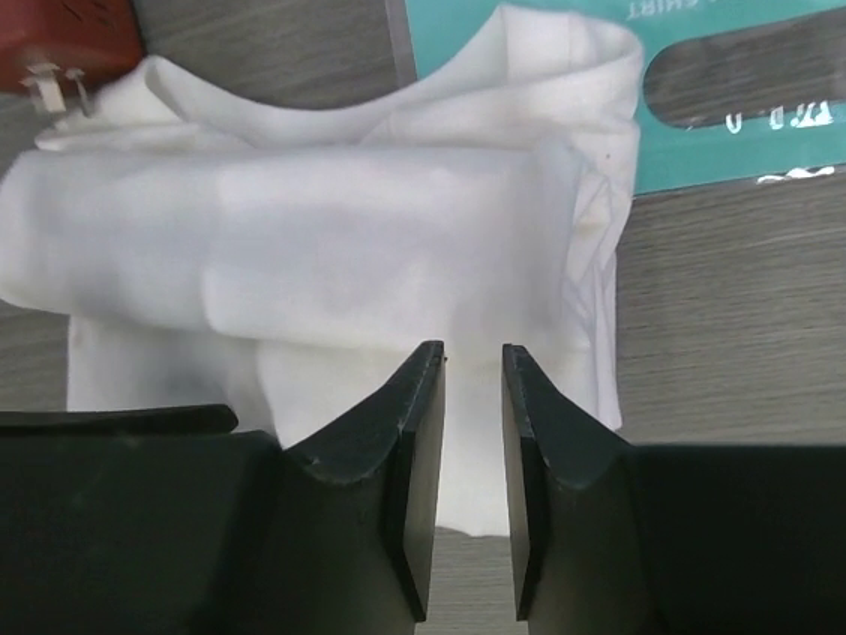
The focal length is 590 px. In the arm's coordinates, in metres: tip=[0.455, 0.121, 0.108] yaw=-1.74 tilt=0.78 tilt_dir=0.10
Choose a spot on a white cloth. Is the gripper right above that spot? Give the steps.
White cloth: pixel (251, 255)
Going straight down, the gripper lands at: (497, 333)
Error right in the picture ≈ -0.084 m
Error up in the picture ≈ 0.021 m
Picture right, in the arm's axes = (cos(yaw), sin(yaw)) = (cos(-1.74), sin(-1.74)) = (-0.168, -0.986)
Picture up, in the arm's axes = (-sin(yaw), cos(yaw)) = (0.986, -0.168)
Move = error right × picture right + error up × picture up = -0.084 × (-0.168, -0.986) + 0.021 × (0.986, -0.168) = (0.035, 0.079) m
Goal = tip + move = (0.455, 0.121) + (0.035, 0.079) = (0.490, 0.200) m
Length of the move = √(0.035² + 0.079²) = 0.086 m
Lined up (within 0.02 m)? 0.086 ≥ 0.02, so no
